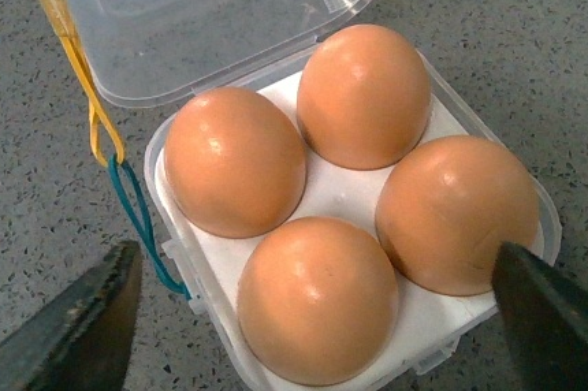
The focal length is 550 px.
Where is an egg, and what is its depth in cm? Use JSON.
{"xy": [317, 301], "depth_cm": 12.7}
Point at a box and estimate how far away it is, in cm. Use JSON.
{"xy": [428, 342], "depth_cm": 14.2}
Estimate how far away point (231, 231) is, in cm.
15.5
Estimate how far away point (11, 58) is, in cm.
24.0
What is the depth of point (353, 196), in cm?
16.7
